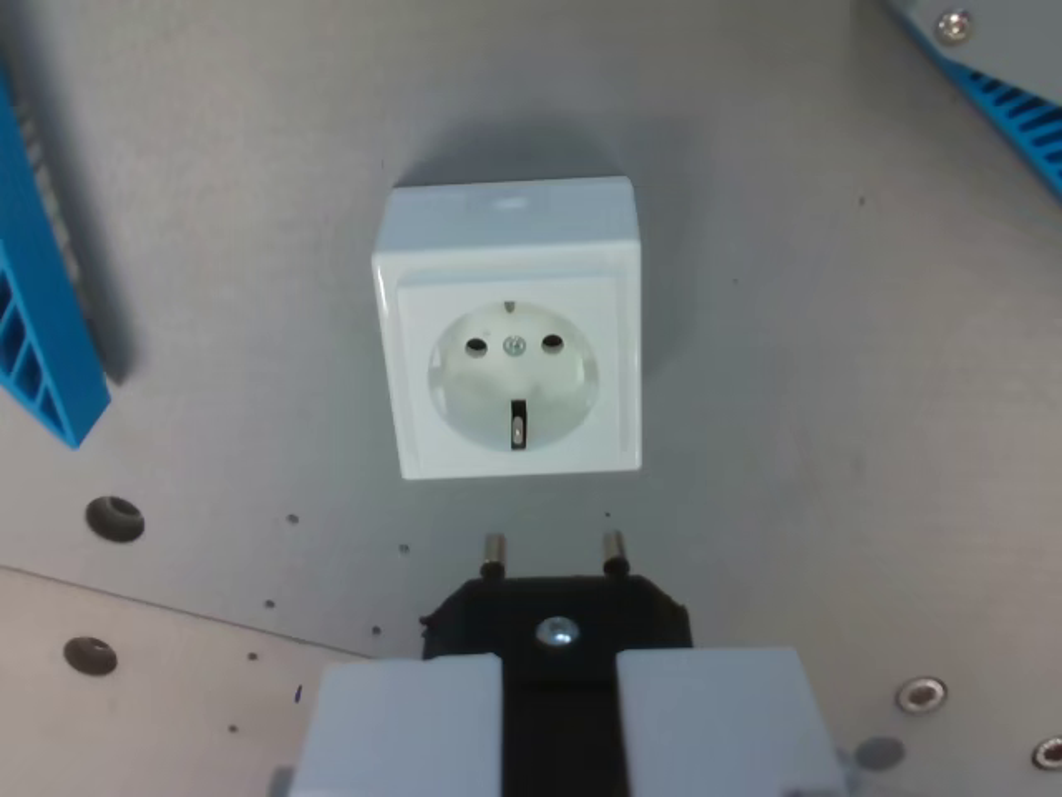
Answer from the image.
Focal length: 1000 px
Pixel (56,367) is 2.8cm above the table.
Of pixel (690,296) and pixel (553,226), pixel (553,226) is higher.
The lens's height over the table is 25.8cm.
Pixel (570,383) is 3.7cm above the table.
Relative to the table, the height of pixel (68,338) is 1.7cm.
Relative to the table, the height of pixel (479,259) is 4.7cm.
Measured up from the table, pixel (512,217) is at 2.7cm.
